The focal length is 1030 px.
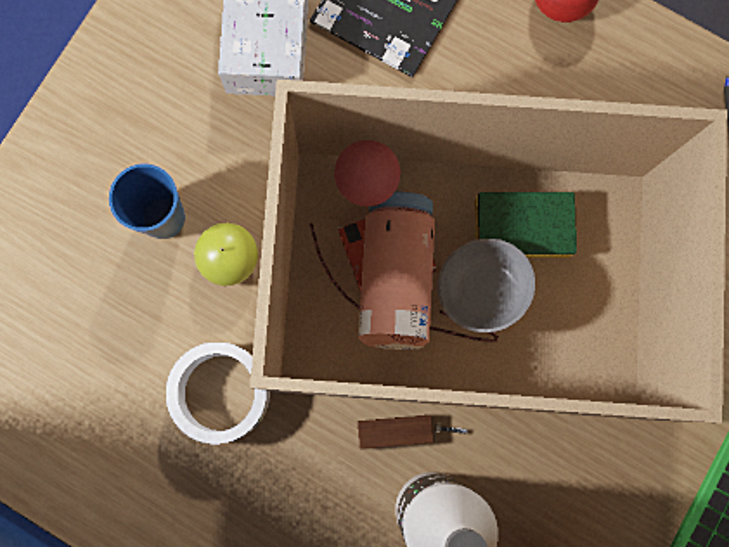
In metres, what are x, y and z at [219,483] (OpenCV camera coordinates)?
(-0.146, 0.211, 1.041)

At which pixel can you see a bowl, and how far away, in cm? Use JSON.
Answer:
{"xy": [485, 284], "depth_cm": 103.8}

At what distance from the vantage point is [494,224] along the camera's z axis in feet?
3.423

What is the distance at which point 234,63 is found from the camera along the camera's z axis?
1.026 m

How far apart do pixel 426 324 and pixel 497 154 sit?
0.630ft

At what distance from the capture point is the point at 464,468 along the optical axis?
3.435 ft

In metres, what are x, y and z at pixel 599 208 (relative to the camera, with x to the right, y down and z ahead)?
(0.245, -0.068, 1.080)

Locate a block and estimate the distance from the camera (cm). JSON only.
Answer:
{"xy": [395, 431], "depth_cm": 103.1}

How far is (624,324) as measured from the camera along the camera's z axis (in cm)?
106.5

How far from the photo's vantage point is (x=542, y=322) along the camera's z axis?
1064 millimetres

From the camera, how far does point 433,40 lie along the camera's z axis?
43.41 inches

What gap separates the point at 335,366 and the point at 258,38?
1.116ft

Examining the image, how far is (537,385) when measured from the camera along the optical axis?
1056 mm

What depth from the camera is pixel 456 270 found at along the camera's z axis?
103.9 centimetres
